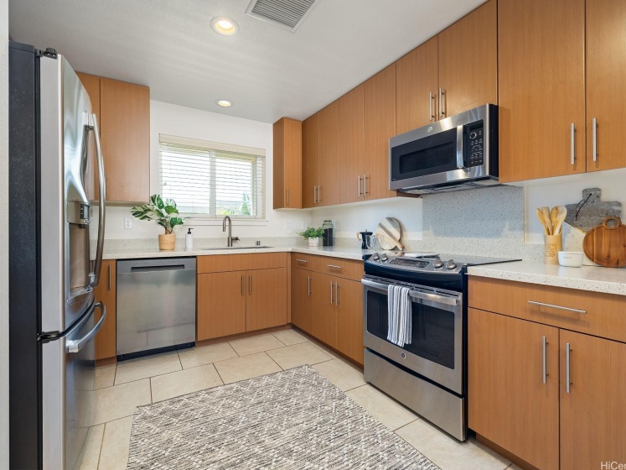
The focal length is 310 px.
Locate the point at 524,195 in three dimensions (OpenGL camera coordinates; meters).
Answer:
(1.35, 0.25, -1.97)

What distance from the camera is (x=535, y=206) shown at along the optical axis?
1927 millimetres

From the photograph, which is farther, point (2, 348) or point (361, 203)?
point (361, 203)

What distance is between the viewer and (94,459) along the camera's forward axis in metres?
1.58

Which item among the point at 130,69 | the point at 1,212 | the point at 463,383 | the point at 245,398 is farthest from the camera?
the point at 130,69

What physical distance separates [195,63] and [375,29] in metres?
1.43

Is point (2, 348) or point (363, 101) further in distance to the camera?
point (363, 101)

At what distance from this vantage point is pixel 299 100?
3.25 metres

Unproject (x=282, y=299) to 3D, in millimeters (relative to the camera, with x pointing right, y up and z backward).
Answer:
(-329, -708, -3460)

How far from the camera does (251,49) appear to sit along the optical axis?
2.33 meters

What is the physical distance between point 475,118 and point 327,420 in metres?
1.98

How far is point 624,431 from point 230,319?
284 centimetres

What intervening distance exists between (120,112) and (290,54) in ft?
5.38

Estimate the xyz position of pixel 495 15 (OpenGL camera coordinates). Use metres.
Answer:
(1.05, 1.26, -1.77)

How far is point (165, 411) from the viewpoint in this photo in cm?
198

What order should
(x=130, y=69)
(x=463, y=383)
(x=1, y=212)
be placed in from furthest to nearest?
(x=130, y=69)
(x=463, y=383)
(x=1, y=212)

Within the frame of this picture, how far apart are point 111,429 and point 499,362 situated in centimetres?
213

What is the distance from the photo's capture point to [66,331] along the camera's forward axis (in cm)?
132

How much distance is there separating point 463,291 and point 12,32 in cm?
327

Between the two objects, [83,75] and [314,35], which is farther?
[83,75]

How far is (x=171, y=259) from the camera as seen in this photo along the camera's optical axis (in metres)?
2.89

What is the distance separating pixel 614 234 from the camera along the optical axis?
61.9 inches

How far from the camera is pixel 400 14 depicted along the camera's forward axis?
1.94 m
